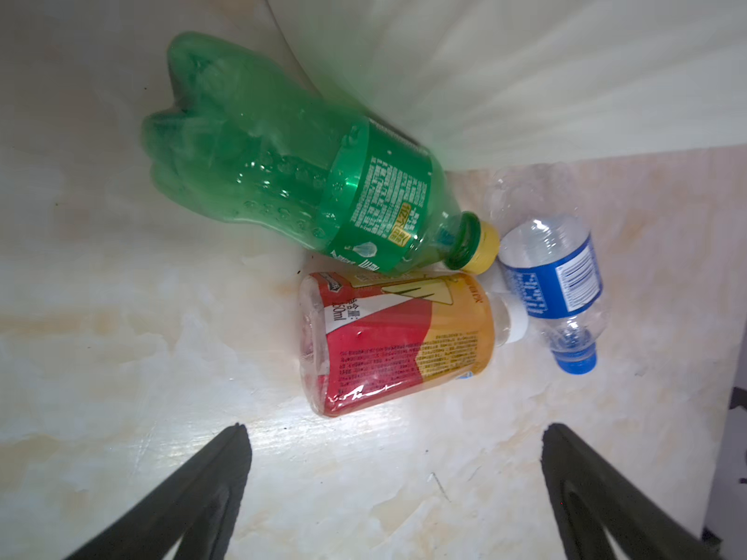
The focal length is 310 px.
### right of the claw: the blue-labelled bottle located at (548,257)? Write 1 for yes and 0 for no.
1

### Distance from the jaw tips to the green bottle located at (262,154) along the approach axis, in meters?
0.052 m

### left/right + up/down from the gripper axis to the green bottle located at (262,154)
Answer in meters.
0.044 m left and 0.072 m up

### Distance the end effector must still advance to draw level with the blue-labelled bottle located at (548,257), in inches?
4.2 in

